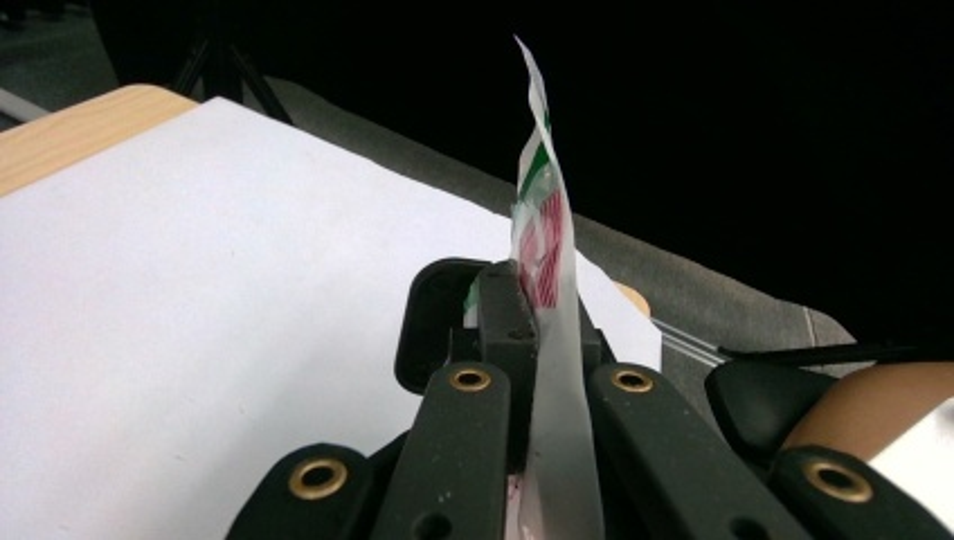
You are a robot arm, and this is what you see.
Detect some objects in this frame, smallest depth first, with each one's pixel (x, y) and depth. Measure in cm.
white paper sheet: [217, 293]; 34.5 cm
black tripod: [214, 59]; 143.4 cm

